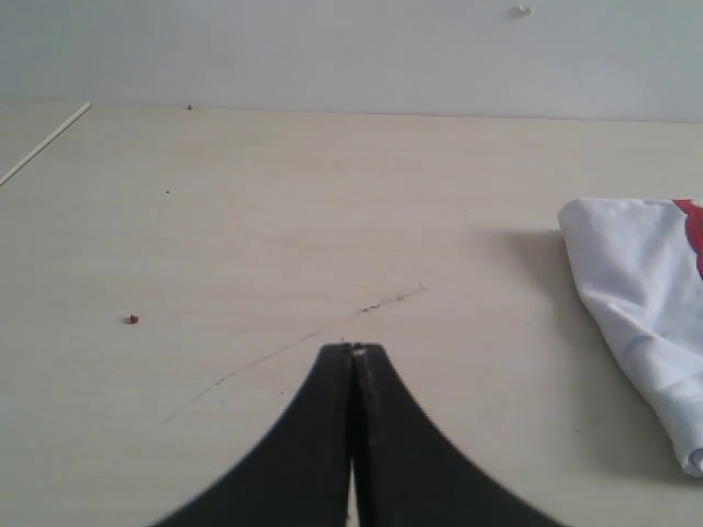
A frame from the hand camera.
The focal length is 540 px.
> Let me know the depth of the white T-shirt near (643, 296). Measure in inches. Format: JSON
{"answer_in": 14.5}
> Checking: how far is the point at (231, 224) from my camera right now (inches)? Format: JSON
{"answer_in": 18.4}
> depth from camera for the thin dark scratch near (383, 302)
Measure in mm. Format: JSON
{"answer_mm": 389}
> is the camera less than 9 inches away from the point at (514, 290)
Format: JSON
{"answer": false}
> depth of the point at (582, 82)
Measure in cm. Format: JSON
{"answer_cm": 64.3}
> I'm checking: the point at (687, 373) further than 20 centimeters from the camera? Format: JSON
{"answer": true}
